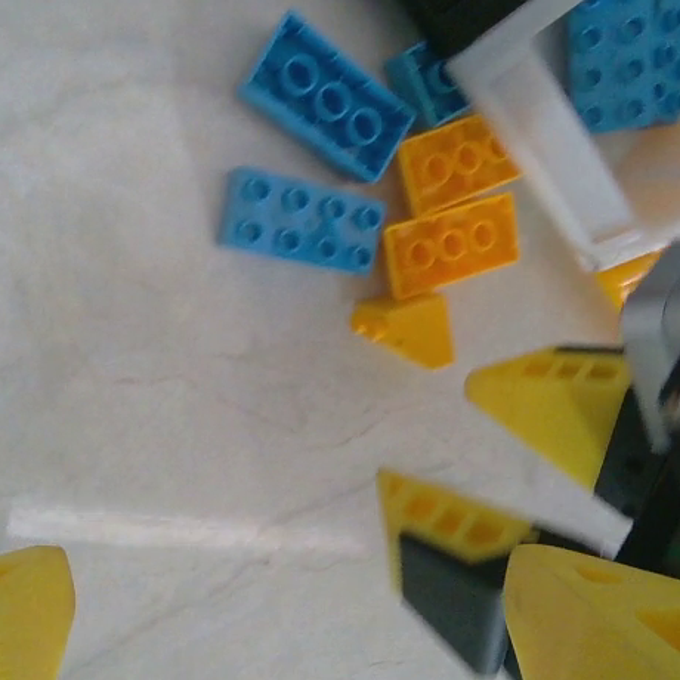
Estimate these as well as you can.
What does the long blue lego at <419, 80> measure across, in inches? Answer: 0.7 inches.
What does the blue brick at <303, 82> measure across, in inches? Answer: 1.3 inches.
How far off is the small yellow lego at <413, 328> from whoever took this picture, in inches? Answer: 9.6 inches.
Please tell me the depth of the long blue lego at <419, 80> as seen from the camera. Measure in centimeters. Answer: 23.5 centimeters.
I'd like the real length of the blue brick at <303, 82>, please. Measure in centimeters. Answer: 6.3 centimeters.
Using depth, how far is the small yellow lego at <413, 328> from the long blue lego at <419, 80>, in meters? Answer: 0.101 meters.
